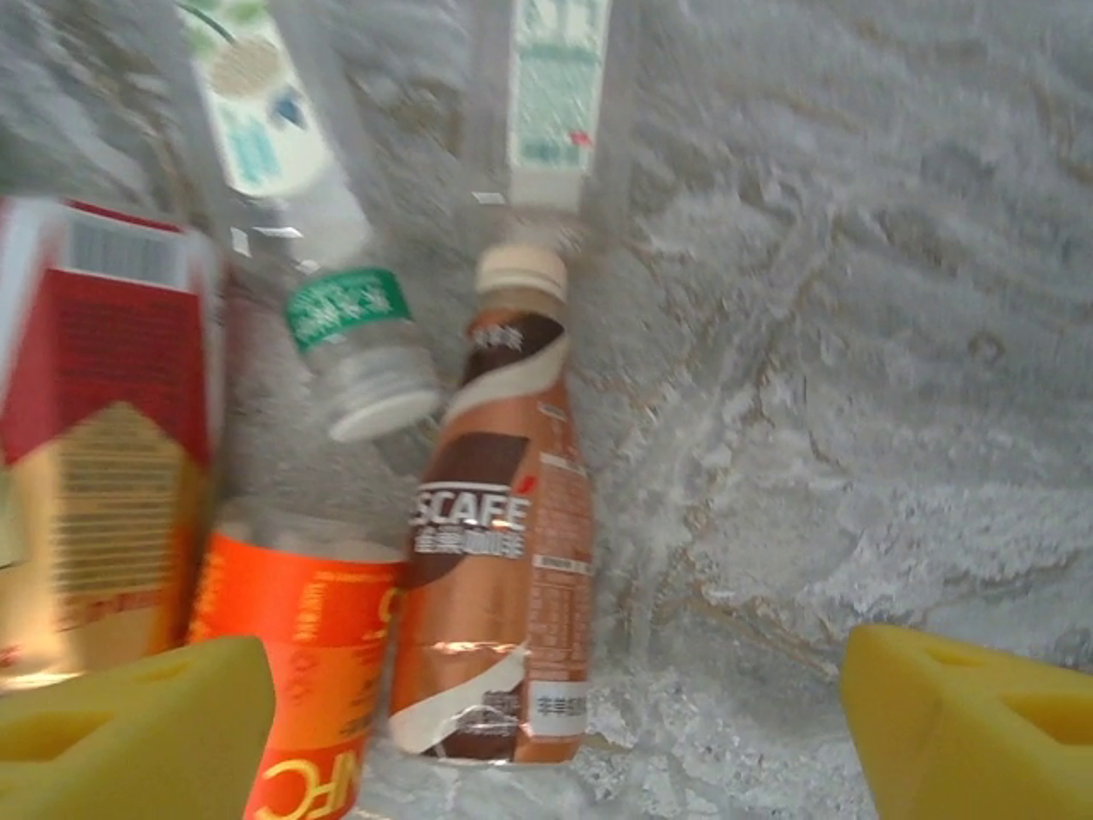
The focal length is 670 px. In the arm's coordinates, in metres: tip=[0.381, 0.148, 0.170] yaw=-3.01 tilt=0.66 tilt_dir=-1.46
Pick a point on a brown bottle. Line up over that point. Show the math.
Brown bottle: at (496, 564)
Spot straight below the gripper: (549, 612)
Error right in the picture ~ -0.014 m
Error up in the picture ~ 0.013 m
Picture right, in the arm's axes = (cos(yaw), sin(yaw)) = (cos(-3.01), sin(-3.01)) = (-0.991, -0.131)
Picture up, in the arm's axes = (-sin(yaw), cos(yaw)) = (0.131, -0.991)
Move = error right * picture right + error up * picture up = -0.014 * (-0.991, -0.131) + 0.013 * (0.131, -0.991) = (0.016, -0.011) m
Target = tip + move = (0.381, 0.148) + (0.016, -0.011) = (0.397, 0.137) m
Length of the move = sqrt(0.016**2 + (-0.011)**2) = 0.019 m
Lined up already (within 0.02 m)? 0.019 < 0.02, so yes
